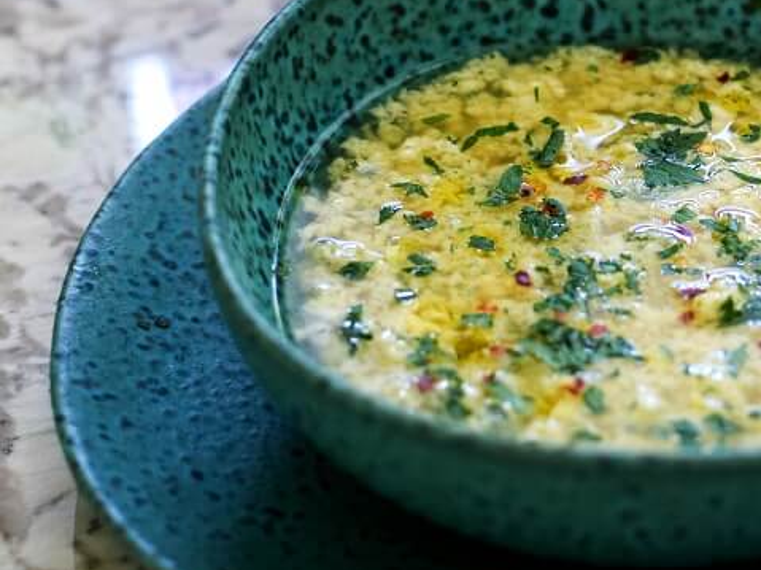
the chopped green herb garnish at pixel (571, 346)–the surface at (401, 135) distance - 0.092 m.
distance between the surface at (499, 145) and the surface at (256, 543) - 0.119 m.
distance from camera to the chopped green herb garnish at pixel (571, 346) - 0.531 m.
